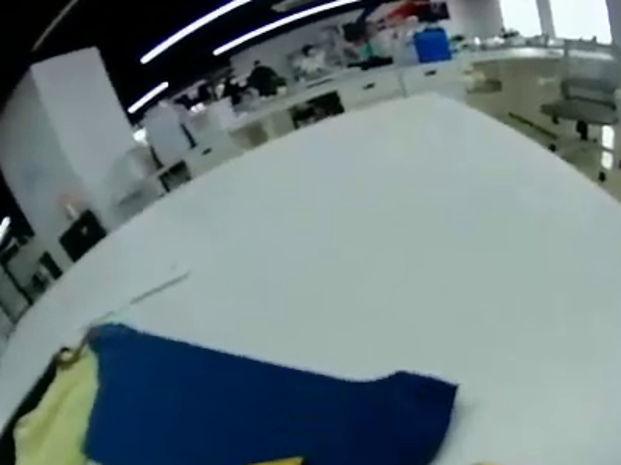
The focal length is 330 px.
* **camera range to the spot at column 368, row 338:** 0.191 meters
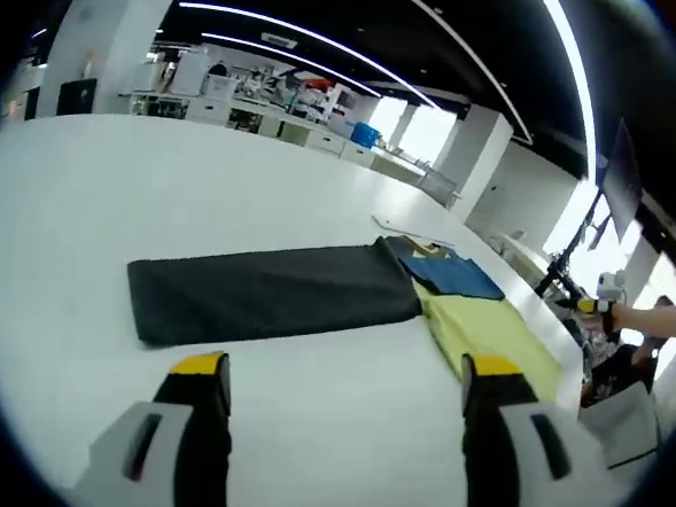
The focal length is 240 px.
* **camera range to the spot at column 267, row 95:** 4.690 meters
